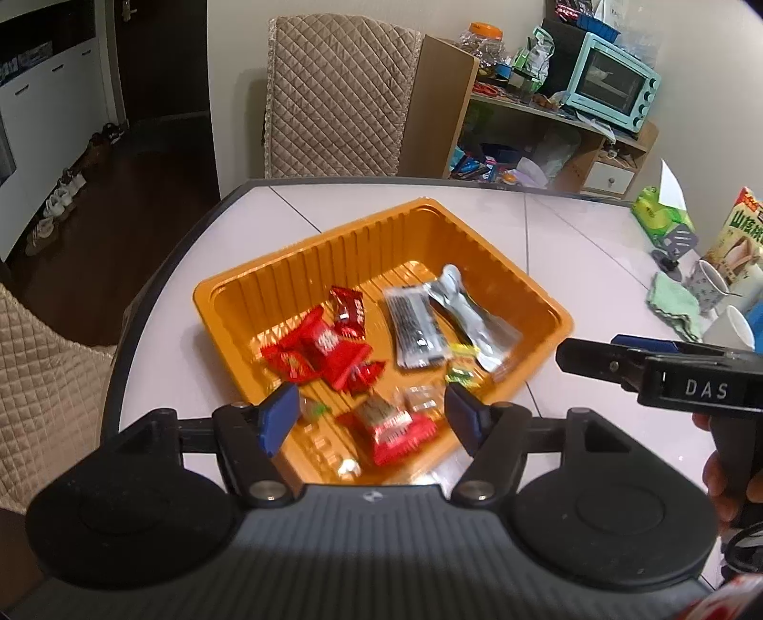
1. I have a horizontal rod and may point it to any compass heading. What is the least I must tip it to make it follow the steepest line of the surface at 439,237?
76°
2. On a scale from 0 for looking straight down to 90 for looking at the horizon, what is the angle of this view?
39°
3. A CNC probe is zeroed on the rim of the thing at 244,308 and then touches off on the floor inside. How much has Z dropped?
2.6 inches
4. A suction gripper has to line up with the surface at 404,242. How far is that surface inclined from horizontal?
74°
